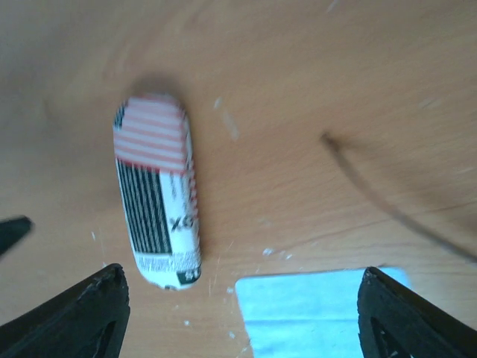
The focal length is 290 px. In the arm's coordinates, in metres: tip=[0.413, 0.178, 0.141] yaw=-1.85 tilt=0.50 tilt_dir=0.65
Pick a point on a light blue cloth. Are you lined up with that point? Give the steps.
Light blue cloth: pixel (302, 315)
Spot straight below the gripper: (315, 190)
Offset right in the image ≈ -0.005 m
Offset up in the image ≈ -0.105 m
Image right, in the arm's axes = (cos(yaw), sin(yaw)) = (cos(-1.85), sin(-1.85)) = (-0.276, -0.961)
Image up, in the arm's axes = (-sin(yaw), cos(yaw)) = (0.961, -0.276)
Move = offset right · image right + offset up · image up = -0.005 · (-0.276, -0.961) + (-0.105) · (0.961, -0.276) = (-0.100, 0.034) m
Goal = tip + move = (0.413, 0.178) + (-0.100, 0.034) = (0.313, 0.212) m
Distance to move = √((-0.100)² + 0.034²) = 0.106 m
Lined up (within 0.02 m)? 0.106 ≥ 0.02, so no
